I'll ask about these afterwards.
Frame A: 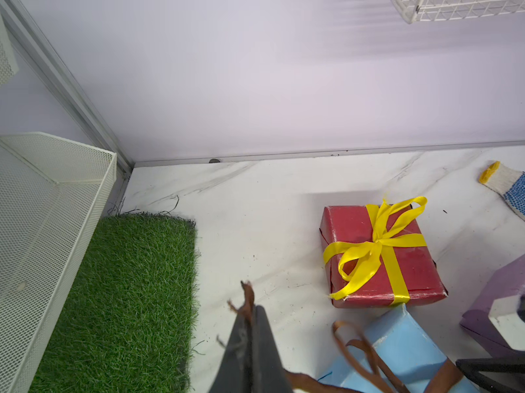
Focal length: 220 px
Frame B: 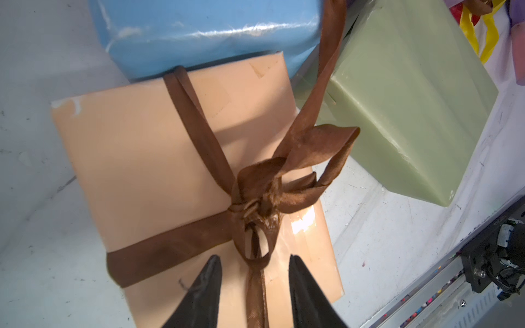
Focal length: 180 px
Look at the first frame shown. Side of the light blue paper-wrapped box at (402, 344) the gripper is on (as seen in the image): left
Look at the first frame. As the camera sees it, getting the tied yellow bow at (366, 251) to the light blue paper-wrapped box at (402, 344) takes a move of 0.8 inches to the right, 3.6 inches down and 1.8 inches back.
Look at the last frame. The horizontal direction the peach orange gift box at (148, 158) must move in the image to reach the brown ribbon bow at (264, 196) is right.
